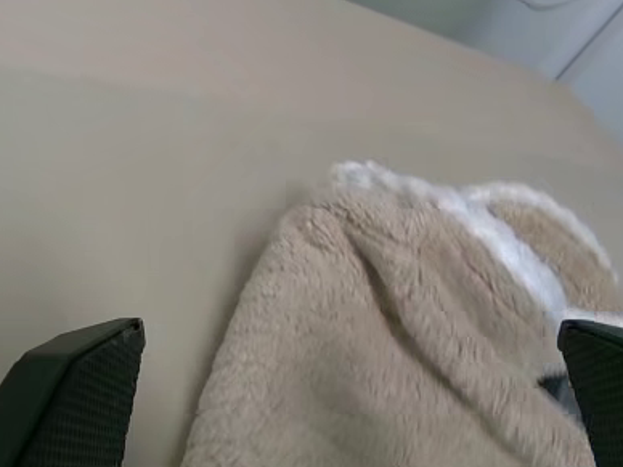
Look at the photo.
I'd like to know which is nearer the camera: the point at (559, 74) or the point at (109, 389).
point at (109, 389)

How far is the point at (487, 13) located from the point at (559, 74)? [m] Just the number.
0.137

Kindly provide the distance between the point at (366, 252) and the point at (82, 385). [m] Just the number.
0.125

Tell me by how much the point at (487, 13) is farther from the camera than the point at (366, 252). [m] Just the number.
0.762

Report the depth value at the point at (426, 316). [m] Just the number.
0.182

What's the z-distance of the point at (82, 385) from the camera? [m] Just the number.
0.075

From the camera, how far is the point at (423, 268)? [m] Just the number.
0.191

